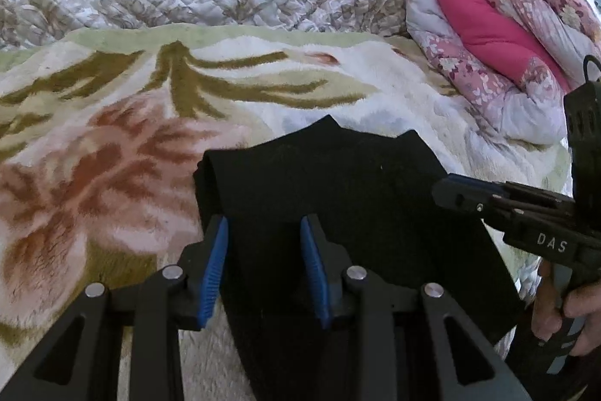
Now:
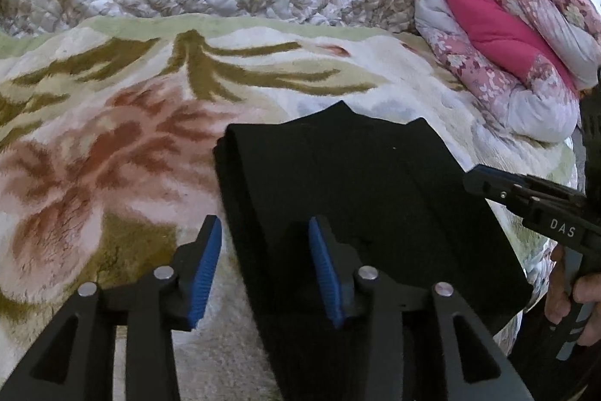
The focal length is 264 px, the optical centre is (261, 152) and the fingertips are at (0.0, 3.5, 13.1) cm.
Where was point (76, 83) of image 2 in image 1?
[60, 101]
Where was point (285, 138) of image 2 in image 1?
[264, 163]
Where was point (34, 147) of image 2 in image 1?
[19, 170]
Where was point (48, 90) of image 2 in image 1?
[31, 109]
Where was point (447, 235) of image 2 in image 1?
[437, 256]
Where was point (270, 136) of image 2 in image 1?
[248, 161]
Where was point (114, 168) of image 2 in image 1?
[95, 194]
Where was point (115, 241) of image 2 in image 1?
[98, 269]
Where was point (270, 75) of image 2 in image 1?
[255, 89]
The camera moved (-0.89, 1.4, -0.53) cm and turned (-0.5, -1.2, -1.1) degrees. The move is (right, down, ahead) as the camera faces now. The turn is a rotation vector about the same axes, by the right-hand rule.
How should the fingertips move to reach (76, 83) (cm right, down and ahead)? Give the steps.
Match in image 1: (60, 101)
Lens distortion: too large to triangulate
Depth by eye ≈ 21.6 cm
Right of the camera ≈ -19.0 cm
Down from the camera ≈ -7.1 cm
From the fingertips = (right, down, depth) − fingertips = (-19.0, -7.1, 21.6) − (0.0, 3.5, 13.1) = (-19.0, -10.6, 8.5) cm
Would the fingertips close on that exact spot? no
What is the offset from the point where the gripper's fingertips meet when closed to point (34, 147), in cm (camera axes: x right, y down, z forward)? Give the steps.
Match in image 1: (19, 170)
Lens distortion: too large to triangulate
Depth by eye ≈ 15.9 cm
Right of the camera ≈ -18.9 cm
Down from the camera ≈ -0.4 cm
From the fingertips = (right, down, depth) − fingertips = (-18.9, -0.4, 15.9) − (0.0, 3.5, 13.1) = (-18.9, -3.9, 2.8) cm
Would the fingertips close on that exact spot? no
